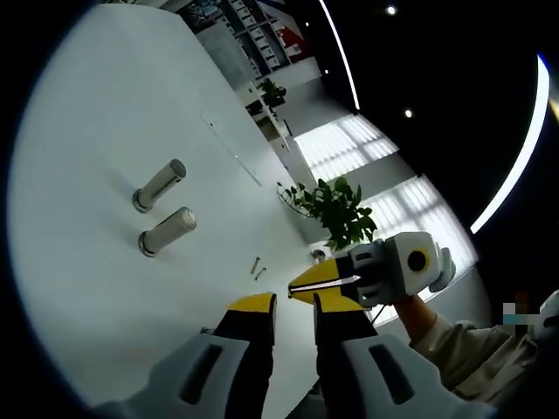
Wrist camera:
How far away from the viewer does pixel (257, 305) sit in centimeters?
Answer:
around 9.3 centimeters
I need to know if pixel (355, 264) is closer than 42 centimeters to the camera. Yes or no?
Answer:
yes
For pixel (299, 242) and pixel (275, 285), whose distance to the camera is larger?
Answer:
pixel (299, 242)
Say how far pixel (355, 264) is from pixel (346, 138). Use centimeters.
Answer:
around 401.9 centimeters
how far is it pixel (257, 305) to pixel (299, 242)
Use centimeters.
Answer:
around 65.8 centimeters
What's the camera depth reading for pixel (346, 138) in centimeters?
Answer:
around 366.3 centimeters
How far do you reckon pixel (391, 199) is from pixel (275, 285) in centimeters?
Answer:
around 273.9 centimeters
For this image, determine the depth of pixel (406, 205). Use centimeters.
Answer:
around 242.9 centimeters
